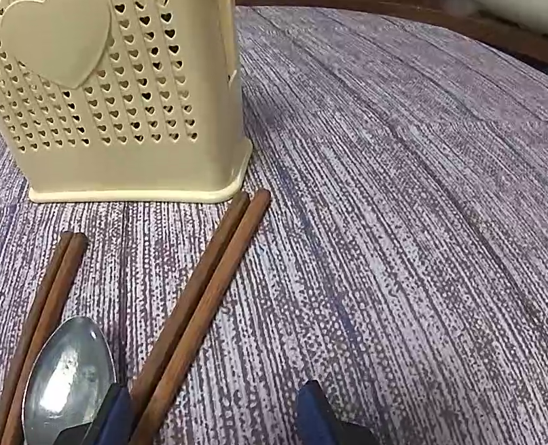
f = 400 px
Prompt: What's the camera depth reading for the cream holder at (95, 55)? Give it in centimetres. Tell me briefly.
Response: 14.8 centimetres from the camera.

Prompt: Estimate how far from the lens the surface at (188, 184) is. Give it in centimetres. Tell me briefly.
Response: Somewhere near 19.7 centimetres.

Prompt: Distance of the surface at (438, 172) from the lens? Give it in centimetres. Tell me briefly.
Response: Its depth is about 21.6 centimetres.

